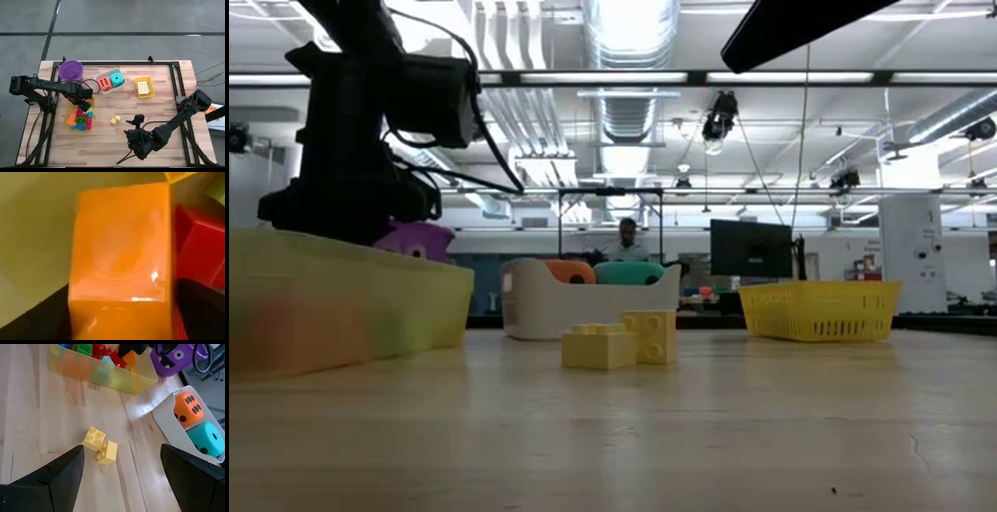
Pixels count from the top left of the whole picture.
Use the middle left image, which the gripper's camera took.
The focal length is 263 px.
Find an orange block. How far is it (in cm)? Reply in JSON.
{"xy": [121, 282], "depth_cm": 7.5}
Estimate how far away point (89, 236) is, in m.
0.081
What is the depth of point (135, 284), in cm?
7.4
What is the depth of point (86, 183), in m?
0.124
